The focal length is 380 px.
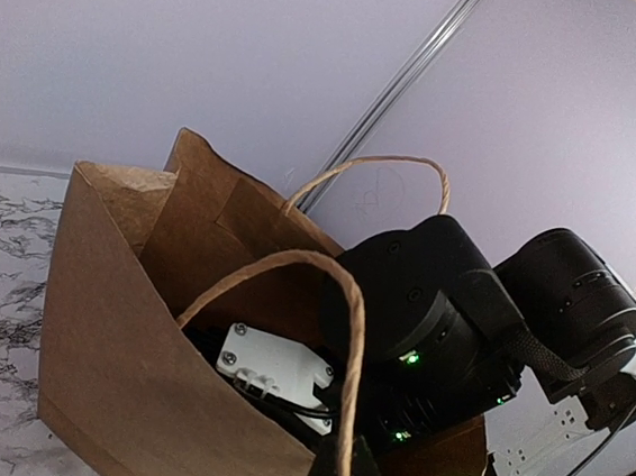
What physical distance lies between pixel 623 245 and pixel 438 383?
0.649 metres

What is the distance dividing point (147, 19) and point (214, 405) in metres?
0.565

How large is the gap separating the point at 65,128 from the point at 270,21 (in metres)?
0.395

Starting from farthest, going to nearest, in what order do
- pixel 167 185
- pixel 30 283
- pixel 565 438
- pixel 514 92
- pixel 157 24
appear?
pixel 514 92, pixel 157 24, pixel 30 283, pixel 565 438, pixel 167 185

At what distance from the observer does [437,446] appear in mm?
204

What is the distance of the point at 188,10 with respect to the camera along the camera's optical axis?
50.4cm

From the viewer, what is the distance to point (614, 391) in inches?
10.76

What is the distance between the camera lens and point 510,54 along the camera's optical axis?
2.284 ft

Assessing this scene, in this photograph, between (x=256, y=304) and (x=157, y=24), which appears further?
(x=157, y=24)

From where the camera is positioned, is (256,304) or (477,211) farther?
(477,211)

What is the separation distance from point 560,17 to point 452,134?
1.254 ft

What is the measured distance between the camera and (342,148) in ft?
3.114

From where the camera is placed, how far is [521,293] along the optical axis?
0.180 meters

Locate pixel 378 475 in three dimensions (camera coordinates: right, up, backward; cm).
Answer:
(1.2, -5.0, -6.9)

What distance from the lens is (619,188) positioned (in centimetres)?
54.9

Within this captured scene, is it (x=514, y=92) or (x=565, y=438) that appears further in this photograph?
(x=514, y=92)

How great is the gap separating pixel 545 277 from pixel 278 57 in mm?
641

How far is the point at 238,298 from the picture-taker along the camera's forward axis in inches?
9.10

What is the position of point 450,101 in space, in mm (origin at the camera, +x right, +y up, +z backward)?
(296, 314, -791)

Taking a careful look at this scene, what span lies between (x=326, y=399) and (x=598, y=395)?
0.990ft

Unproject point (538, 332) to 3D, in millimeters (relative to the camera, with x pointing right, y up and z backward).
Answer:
(110, -47, -163)

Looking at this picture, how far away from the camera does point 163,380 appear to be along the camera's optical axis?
16.7cm

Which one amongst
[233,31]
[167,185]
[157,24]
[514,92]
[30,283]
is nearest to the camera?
[167,185]
